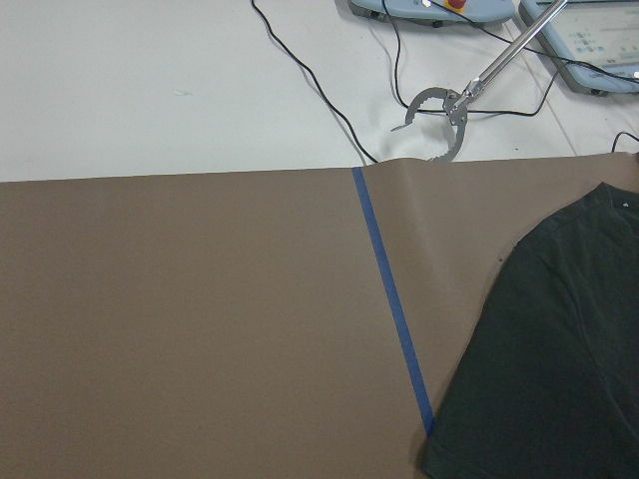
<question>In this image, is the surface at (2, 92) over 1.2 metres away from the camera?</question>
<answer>no</answer>
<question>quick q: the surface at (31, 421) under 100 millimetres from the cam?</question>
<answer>no</answer>
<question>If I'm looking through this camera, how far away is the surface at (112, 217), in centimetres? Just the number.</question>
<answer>38.6</answer>
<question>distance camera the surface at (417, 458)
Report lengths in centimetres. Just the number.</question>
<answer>34.7</answer>
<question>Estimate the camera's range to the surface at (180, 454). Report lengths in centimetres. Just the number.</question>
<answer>31.6</answer>
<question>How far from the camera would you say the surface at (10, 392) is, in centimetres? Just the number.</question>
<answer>31.2</answer>
